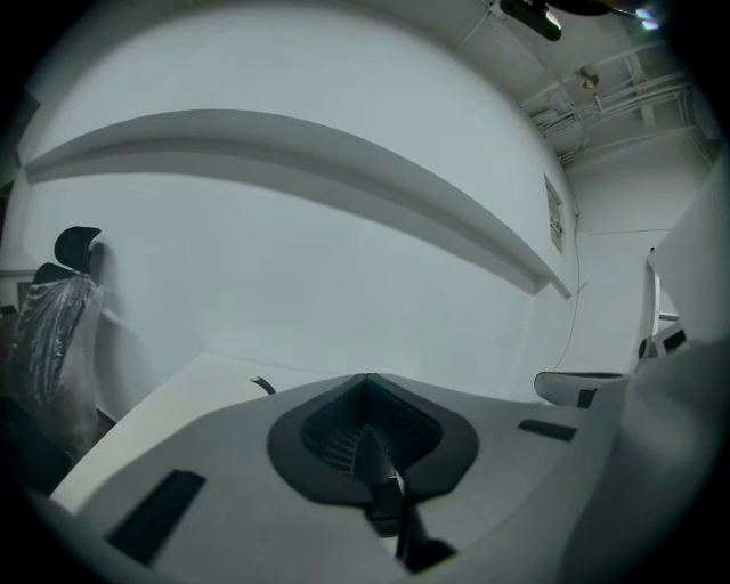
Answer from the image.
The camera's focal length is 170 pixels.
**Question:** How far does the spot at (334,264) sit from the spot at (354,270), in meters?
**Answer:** Around 0.068m, point to point.

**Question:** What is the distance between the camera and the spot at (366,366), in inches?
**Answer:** 24.0in.

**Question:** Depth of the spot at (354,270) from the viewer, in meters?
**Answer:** About 0.571m from the camera.

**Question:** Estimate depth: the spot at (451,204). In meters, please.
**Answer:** About 0.593m.

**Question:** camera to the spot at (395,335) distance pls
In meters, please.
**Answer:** Around 0.634m.

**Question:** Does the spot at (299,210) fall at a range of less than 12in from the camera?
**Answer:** nope

